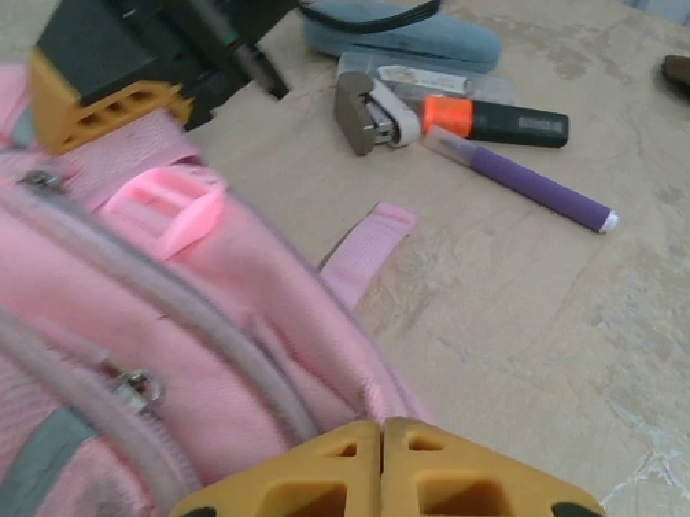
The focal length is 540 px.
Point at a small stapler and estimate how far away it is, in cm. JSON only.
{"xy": [372, 115], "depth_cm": 35.1}
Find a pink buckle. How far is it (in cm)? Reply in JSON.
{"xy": [165, 209], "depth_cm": 17.0}
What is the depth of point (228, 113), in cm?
36.9
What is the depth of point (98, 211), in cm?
17.4
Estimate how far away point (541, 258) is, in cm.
31.1
